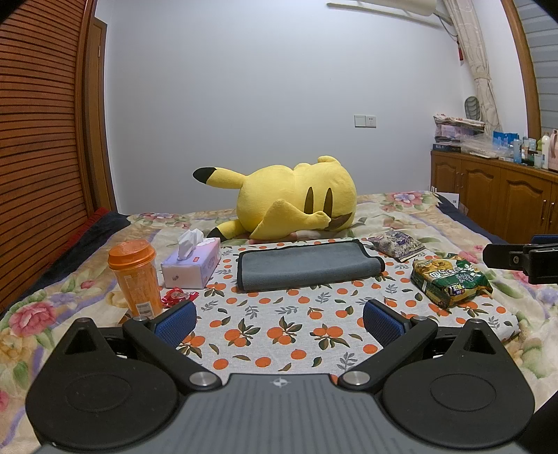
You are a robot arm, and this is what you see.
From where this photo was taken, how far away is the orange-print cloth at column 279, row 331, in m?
I'd estimate 0.377 meters.
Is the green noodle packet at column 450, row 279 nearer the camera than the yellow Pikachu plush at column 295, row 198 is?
Yes.
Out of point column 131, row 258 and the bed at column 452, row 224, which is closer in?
Pretty sure it's point column 131, row 258.
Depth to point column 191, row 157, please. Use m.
It's roughly 1.728 meters from the lens.
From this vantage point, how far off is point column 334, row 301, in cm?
It's about 44.4 centimeters away.
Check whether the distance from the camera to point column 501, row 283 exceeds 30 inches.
No.
